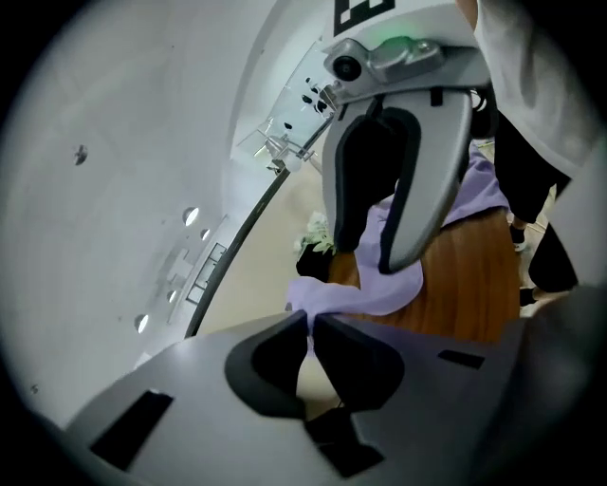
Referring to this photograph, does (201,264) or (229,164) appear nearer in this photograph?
(229,164)

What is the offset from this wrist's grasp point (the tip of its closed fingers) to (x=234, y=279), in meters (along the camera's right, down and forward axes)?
(-0.249, 0.078, 0.327)

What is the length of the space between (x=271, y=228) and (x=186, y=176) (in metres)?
4.189

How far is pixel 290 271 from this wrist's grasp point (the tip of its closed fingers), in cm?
44.1

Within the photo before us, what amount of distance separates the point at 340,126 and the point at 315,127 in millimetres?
4119

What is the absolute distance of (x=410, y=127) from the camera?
0.066m

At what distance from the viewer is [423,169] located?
0.063m

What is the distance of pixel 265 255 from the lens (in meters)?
0.501

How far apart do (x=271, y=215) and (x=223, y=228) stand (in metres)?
5.894

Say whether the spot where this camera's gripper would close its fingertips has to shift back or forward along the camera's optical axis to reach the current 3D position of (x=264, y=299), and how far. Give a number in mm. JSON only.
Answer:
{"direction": "forward", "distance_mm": 364}

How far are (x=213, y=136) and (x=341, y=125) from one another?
3.082m

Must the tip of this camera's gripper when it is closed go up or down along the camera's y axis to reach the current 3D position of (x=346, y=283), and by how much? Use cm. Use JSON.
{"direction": "down", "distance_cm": 6.1}

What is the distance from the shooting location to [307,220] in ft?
2.012

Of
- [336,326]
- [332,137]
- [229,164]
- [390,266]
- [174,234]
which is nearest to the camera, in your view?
[336,326]

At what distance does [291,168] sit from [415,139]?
0.376 metres

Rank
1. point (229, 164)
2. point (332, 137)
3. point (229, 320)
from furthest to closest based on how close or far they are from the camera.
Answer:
point (229, 164) → point (229, 320) → point (332, 137)

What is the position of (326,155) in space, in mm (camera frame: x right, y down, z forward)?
(18, -80, 122)

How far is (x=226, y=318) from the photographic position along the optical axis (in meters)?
0.400

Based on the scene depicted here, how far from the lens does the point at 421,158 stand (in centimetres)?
6.3

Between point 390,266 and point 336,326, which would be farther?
point 390,266

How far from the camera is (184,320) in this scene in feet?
12.886

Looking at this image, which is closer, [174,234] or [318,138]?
[318,138]

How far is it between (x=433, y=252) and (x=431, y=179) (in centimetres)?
24.2

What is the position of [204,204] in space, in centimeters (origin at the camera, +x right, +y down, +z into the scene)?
(-323.2, -112.7, 386.5)

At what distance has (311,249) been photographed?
423 mm

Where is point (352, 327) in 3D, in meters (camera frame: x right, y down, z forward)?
(0.022, 0.042, 0.061)

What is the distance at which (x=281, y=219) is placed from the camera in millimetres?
552
